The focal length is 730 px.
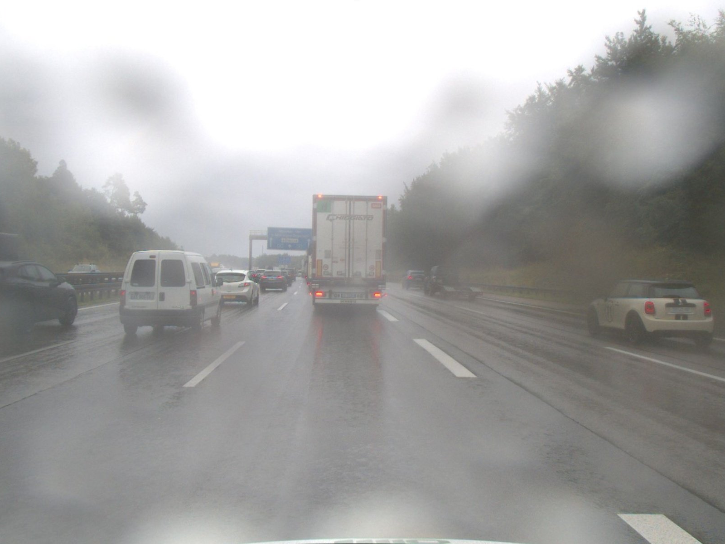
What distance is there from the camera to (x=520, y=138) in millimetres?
78545

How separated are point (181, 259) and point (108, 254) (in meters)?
1.59

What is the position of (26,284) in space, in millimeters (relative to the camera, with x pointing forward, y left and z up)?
(15764, 7272, -245)

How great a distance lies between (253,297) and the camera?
98.6 ft

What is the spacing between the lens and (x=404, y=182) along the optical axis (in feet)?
82.6

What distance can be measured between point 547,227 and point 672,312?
53.3 metres

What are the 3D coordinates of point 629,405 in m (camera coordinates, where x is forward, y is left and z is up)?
(8.52, -3.09, -1.47)

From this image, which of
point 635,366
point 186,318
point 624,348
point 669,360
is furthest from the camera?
point 186,318

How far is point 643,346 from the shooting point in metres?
15.4

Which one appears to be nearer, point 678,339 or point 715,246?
point 678,339

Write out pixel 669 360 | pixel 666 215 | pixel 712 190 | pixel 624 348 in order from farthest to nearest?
pixel 666 215
pixel 712 190
pixel 624 348
pixel 669 360

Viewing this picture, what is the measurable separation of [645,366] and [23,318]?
499 inches

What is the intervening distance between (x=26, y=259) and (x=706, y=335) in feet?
47.2

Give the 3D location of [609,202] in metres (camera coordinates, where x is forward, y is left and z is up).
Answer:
(51.29, -17.23, 4.63)

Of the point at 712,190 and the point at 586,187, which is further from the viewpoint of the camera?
the point at 586,187

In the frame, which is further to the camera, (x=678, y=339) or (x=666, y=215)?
(x=666, y=215)

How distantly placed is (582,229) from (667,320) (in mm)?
44460

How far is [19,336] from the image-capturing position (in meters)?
15.7

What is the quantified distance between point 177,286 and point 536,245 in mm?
67611

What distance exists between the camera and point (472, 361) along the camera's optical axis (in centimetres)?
1185

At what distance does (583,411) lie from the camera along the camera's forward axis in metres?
8.09

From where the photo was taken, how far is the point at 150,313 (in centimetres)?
1615

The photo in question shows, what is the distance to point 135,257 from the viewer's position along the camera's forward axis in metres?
16.2
